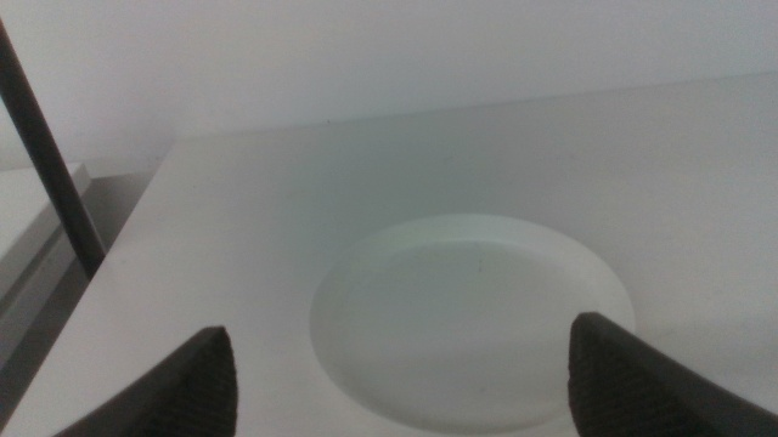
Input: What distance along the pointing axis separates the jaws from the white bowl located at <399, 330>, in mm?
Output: 190
